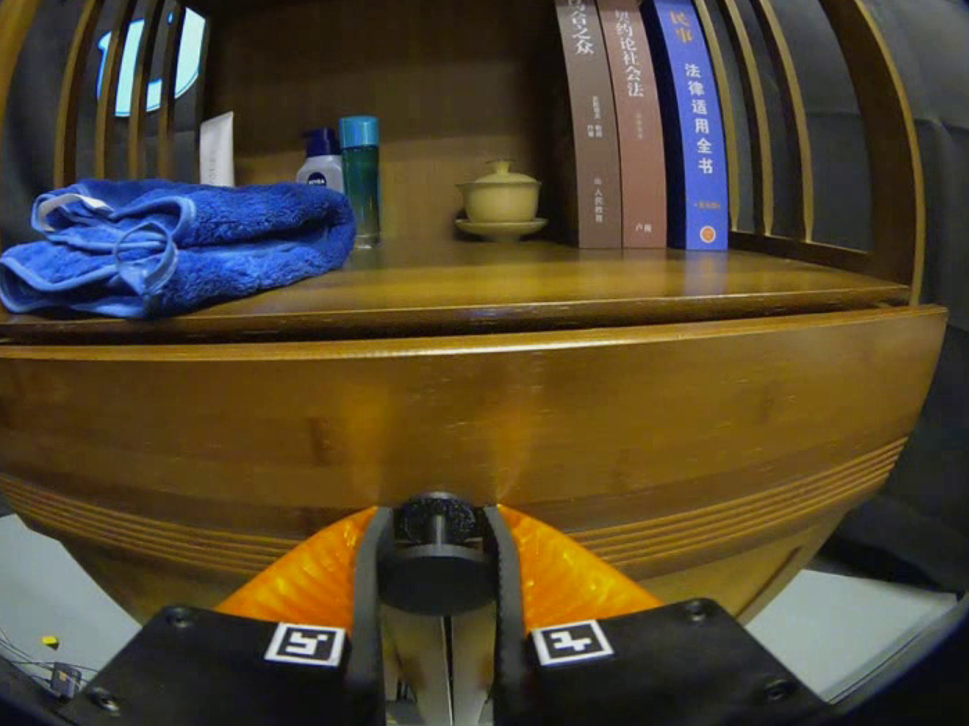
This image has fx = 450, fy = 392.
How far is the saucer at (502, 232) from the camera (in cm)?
40.4
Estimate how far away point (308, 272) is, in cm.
23.6
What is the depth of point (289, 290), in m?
0.202
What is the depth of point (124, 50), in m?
0.247
